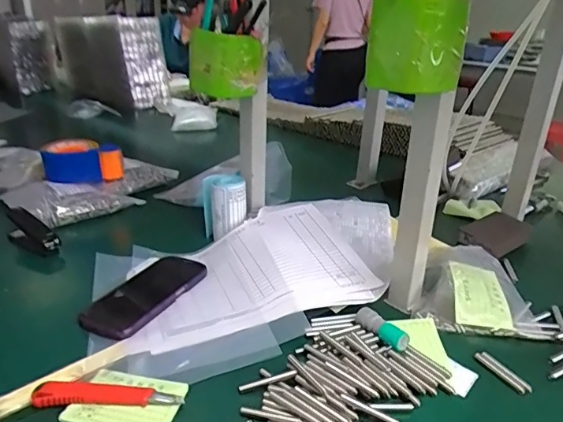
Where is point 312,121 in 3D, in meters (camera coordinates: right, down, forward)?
(0.092, -0.264, 1.373)

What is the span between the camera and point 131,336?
52.9cm

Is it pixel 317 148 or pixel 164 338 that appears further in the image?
pixel 317 148

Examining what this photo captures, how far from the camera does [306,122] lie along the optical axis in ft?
4.557

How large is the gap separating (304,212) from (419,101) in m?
0.294

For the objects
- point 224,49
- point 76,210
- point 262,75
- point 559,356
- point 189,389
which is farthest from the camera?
point 76,210

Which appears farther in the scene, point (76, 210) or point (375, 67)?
point (76, 210)

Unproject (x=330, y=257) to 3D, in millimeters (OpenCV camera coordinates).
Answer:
(68, 65, 642)

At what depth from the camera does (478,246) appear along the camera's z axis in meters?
0.711

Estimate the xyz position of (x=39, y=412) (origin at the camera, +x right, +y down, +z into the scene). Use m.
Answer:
(-0.224, 0.187, 0.432)

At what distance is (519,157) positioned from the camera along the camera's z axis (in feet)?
2.499

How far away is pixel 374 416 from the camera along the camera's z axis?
17.24 inches

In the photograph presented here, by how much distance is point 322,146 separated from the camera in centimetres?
141.5

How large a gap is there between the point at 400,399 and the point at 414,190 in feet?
0.740

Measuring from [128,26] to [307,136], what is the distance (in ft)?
2.611

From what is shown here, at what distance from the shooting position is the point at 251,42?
2.053ft

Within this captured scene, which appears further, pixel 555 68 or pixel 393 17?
pixel 555 68

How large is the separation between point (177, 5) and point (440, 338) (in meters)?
2.520

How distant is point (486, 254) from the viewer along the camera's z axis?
0.693 m

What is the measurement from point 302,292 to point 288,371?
123 millimetres

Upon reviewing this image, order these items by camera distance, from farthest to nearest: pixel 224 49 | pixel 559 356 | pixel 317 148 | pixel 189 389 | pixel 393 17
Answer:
1. pixel 317 148
2. pixel 224 49
3. pixel 559 356
4. pixel 189 389
5. pixel 393 17

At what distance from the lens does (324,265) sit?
0.620 meters

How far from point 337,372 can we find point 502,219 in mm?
480
